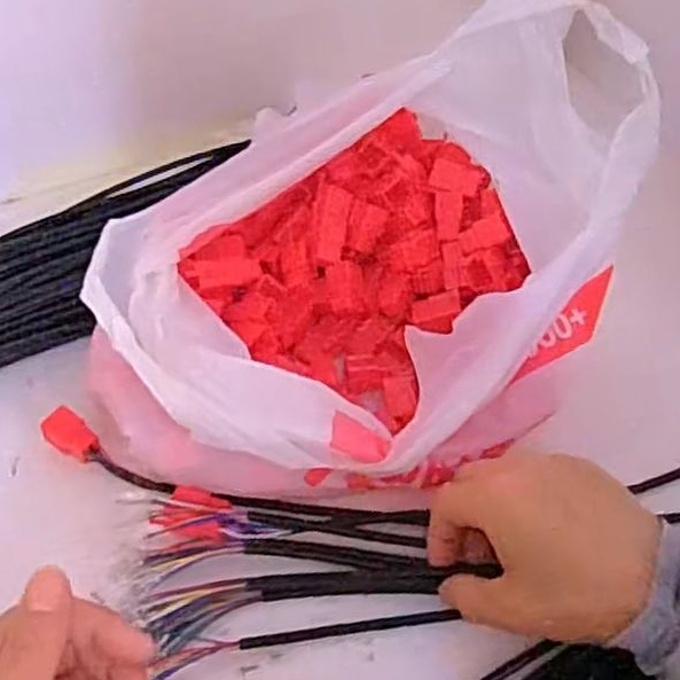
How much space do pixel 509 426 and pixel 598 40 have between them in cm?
23.4

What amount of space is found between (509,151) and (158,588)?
1.018 feet

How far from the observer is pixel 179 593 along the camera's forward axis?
0.395 meters

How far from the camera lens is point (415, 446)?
0.385 metres

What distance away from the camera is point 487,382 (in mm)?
400

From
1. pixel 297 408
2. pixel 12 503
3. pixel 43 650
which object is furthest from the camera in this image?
pixel 12 503

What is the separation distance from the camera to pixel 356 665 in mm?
375

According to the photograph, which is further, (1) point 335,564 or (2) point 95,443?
(2) point 95,443

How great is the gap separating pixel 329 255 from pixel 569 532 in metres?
0.232

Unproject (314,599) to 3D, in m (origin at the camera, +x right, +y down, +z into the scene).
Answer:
(-0.012, 0.128, 0.395)

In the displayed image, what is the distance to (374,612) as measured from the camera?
389mm

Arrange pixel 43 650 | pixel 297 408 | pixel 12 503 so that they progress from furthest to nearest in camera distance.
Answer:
pixel 12 503, pixel 297 408, pixel 43 650

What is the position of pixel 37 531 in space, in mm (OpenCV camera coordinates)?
(-164, 104, 438)

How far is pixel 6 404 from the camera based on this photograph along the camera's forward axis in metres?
0.486

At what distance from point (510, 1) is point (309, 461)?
295 mm

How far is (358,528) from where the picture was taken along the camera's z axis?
409 mm

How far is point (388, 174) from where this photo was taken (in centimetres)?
49.1

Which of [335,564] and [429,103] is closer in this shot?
[335,564]

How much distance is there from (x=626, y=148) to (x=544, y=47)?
78mm

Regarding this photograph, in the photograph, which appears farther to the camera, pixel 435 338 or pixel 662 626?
pixel 435 338

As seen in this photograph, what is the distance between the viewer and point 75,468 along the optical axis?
18.21 inches

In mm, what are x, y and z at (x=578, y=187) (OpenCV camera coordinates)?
(138, -88, 440)

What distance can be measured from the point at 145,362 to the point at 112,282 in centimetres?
6.5
